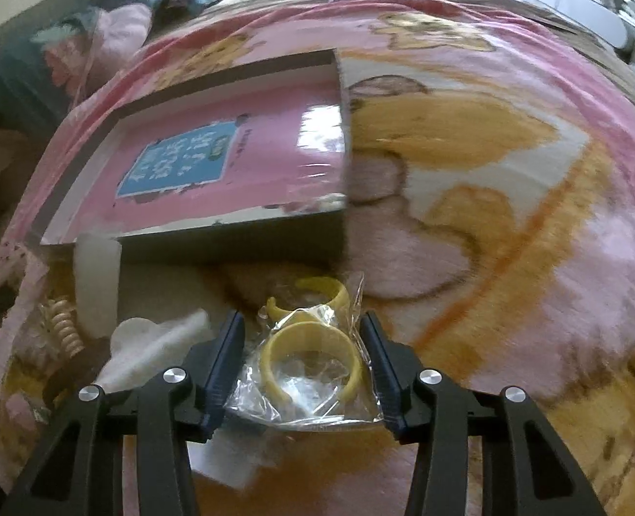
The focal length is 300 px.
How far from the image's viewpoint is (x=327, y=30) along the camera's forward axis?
0.376 metres

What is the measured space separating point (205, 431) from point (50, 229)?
0.298 meters

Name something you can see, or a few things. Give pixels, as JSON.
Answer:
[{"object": "yellow ring", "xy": [310, 363]}]

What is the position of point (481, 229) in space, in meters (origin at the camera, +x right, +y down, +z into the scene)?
(0.099, -0.016, 0.160)

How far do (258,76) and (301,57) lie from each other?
52 millimetres

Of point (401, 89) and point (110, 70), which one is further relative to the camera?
point (110, 70)

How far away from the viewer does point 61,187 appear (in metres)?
0.231

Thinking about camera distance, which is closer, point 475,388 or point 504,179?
point 475,388

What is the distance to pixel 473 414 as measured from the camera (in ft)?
0.211

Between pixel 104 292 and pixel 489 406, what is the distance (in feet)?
0.649

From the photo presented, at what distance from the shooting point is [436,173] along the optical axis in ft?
0.620

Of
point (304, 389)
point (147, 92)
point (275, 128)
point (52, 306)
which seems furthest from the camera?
point (147, 92)

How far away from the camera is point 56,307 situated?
141mm

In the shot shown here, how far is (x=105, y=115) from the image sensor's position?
385 millimetres

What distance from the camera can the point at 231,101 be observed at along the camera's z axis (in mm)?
286

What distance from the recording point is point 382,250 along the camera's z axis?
0.167 meters

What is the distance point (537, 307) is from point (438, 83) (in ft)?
0.775

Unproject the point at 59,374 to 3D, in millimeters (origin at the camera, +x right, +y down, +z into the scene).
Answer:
(-153, 73, 119)
